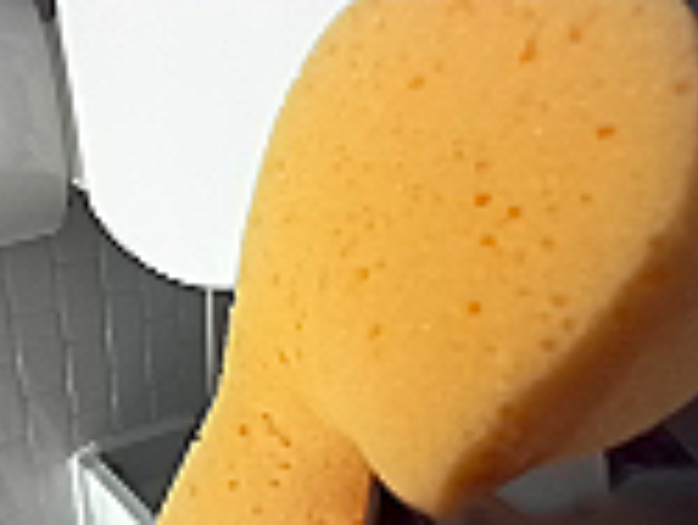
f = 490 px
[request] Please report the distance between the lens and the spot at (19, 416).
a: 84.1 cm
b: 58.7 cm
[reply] a
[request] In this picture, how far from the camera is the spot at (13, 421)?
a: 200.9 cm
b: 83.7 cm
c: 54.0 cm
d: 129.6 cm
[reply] b
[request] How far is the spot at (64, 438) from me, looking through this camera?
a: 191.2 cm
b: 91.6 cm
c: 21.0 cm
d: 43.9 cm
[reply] b
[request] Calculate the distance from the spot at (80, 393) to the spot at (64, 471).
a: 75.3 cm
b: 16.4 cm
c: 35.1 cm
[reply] b
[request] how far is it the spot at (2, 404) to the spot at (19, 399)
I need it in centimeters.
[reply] 2.6 cm.
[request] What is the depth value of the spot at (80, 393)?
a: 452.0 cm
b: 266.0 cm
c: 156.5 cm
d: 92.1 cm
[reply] d
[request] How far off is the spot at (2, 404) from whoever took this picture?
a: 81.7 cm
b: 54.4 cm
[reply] a
